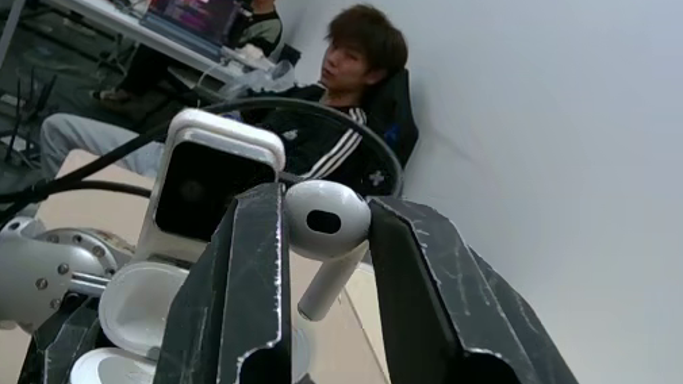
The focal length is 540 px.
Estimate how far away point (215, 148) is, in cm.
18.8
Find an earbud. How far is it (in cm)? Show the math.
Location: (329, 218)
Edge pixels: (299, 253), (366, 244)
Size in the image = √((366 − 299)² + (253 − 244)²) = 68 px
Real size ≈ 1.3 cm
Depth = focal length × real size / size in the image = 540 × 1.3 / 68 = 10.3 cm
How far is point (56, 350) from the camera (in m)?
0.140
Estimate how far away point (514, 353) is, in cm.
6.1
